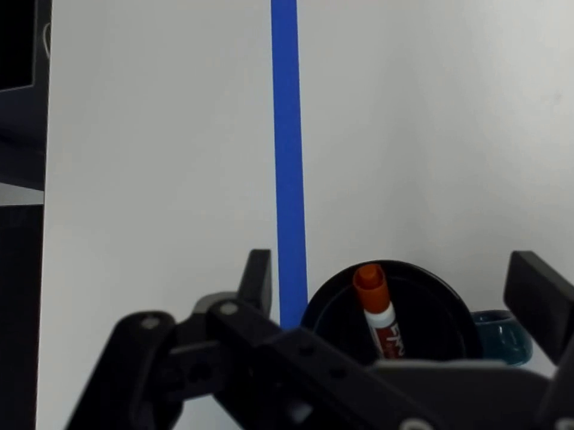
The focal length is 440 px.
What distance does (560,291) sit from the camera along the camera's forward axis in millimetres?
124

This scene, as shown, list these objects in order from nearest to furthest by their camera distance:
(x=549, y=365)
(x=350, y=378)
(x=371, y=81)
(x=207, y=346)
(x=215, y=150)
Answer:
1. (x=350, y=378)
2. (x=207, y=346)
3. (x=549, y=365)
4. (x=371, y=81)
5. (x=215, y=150)

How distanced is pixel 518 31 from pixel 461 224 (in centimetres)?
15.4

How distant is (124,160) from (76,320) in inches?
6.14

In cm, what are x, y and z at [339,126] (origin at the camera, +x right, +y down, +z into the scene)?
(4.4, -7.3, 36.3)

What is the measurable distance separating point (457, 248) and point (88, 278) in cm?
32.9

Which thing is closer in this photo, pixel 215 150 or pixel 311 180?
pixel 311 180

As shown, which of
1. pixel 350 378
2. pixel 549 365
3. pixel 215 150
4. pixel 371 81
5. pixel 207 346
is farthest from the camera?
pixel 215 150

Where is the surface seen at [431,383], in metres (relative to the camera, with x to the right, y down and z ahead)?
(0.030, 0.035, 0.089)

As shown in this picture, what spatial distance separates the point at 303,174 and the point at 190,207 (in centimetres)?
10.7

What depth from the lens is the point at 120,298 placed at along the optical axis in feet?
1.332

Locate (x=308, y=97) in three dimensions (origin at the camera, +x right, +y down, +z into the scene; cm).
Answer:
(1.9, -10.0, 37.4)

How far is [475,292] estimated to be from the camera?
1.039 ft

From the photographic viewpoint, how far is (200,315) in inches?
4.71

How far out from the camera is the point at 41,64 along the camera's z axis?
0.710 meters

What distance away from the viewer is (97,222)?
424mm

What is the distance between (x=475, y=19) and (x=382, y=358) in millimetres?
268

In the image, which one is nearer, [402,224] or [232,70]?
[402,224]

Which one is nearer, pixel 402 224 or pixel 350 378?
pixel 350 378

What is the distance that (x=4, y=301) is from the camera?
55.94 inches

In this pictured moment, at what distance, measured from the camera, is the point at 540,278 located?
13.3 cm

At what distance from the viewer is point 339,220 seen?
354 mm

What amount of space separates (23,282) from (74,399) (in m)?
1.196
